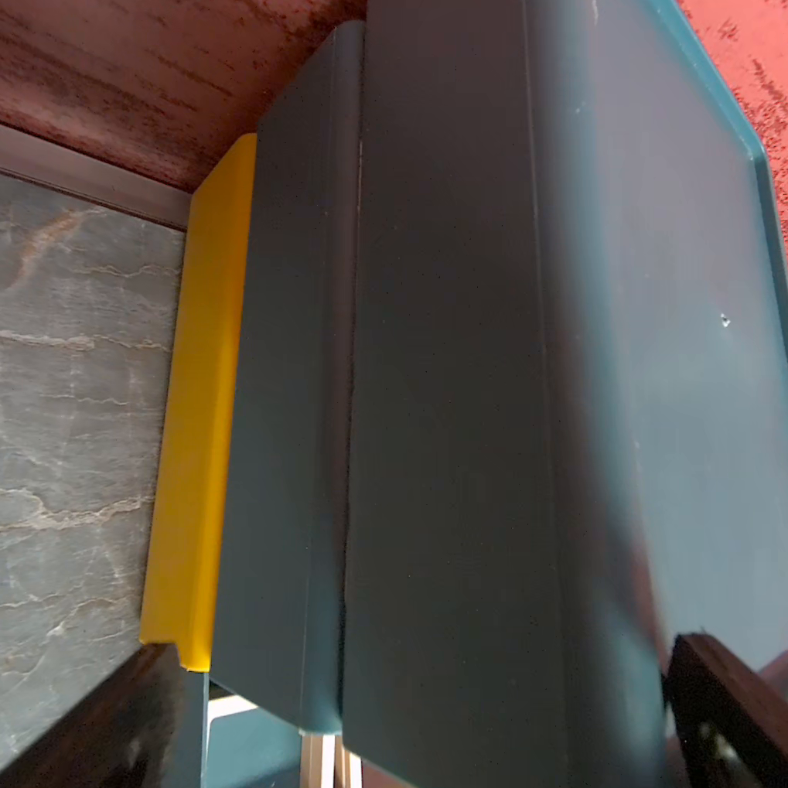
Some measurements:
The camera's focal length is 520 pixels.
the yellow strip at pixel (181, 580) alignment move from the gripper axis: 91 mm left, then 66 mm down.
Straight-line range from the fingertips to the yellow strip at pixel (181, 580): 138 mm.
